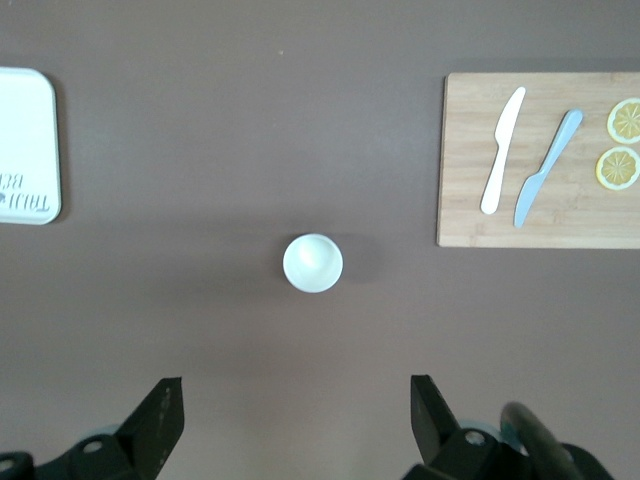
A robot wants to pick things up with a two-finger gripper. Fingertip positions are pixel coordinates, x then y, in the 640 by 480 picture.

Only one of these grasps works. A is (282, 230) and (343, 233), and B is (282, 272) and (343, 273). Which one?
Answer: B

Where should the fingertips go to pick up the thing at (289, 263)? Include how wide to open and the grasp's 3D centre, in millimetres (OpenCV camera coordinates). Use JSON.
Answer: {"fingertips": [[284, 248], [343, 264]], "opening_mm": 90, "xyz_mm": [-12, 22, 577]}

